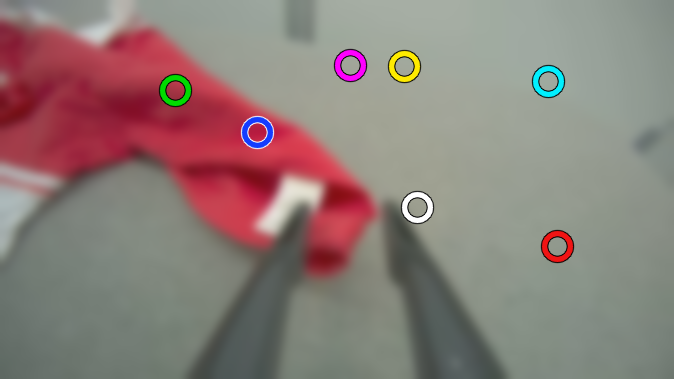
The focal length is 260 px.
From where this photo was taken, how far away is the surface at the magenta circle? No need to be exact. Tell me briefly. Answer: About 13 in from the camera.
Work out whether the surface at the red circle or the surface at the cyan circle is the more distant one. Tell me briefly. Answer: It would be the surface at the cyan circle.
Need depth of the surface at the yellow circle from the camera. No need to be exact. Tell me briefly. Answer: Approximately 14 in.
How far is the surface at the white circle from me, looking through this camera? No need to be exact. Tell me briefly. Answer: The camera is 7 in from the surface at the white circle.
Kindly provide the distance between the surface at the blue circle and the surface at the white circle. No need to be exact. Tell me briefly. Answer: ~5 in
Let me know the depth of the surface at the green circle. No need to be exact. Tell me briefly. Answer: Somewhere near 7 in.
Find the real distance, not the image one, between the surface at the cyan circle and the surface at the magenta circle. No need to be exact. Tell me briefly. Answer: Close to 23 in.
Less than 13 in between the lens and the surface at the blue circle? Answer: yep
